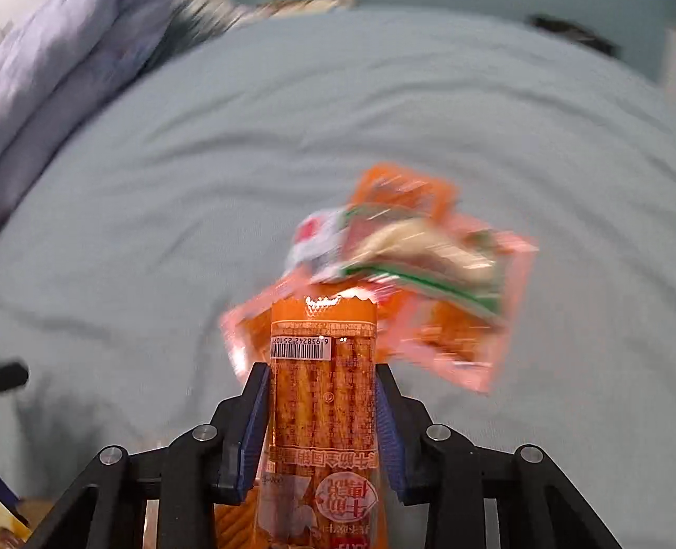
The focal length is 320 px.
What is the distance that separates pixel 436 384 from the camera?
165mm

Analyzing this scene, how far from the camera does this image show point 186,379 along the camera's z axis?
180 mm

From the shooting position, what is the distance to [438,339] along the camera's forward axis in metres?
0.178

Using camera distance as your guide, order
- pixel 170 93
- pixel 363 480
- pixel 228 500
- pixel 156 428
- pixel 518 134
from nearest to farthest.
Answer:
pixel 228 500, pixel 363 480, pixel 156 428, pixel 518 134, pixel 170 93

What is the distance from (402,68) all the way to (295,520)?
49.7cm

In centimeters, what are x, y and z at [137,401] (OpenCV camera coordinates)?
(-12.9, 8.3, 17.3)

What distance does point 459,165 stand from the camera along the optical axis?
0.259m

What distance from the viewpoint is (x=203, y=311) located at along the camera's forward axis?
206mm

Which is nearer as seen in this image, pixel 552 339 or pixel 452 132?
pixel 552 339

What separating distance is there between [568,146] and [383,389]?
34.1 centimetres

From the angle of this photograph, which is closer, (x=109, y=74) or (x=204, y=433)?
(x=204, y=433)

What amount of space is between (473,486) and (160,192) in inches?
13.24

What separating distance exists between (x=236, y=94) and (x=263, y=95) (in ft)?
0.163

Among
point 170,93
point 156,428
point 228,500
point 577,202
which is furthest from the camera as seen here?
point 170,93

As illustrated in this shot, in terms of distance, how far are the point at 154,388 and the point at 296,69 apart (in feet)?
1.518

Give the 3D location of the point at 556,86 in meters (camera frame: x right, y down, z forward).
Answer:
(0.341, -0.289, 0.358)

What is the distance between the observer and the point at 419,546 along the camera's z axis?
117mm

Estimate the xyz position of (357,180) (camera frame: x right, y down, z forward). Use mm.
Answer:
(17, -77, 260)

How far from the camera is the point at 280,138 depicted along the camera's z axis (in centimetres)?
30.9

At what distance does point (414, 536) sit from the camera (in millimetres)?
120

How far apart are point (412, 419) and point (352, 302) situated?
0.046 metres

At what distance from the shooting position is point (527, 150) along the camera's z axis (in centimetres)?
26.7

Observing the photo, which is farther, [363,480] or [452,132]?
[452,132]
